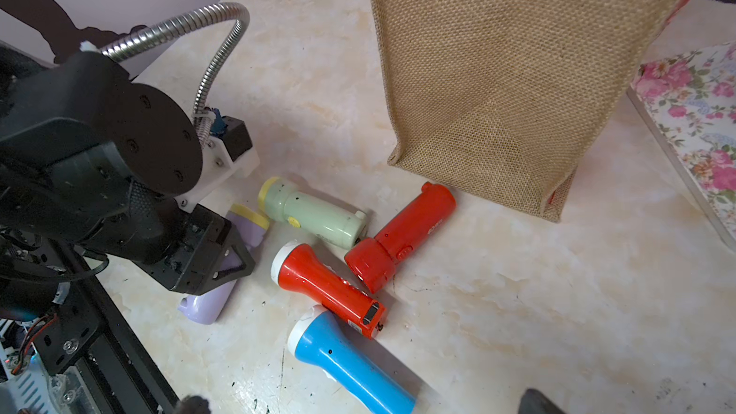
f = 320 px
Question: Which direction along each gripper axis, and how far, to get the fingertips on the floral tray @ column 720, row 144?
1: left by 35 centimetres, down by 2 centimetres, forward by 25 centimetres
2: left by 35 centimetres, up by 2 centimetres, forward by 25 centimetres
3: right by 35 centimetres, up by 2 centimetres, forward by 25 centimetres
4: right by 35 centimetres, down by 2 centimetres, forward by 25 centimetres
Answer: 3: right by 35 centimetres, up by 2 centimetres, forward by 25 centimetres

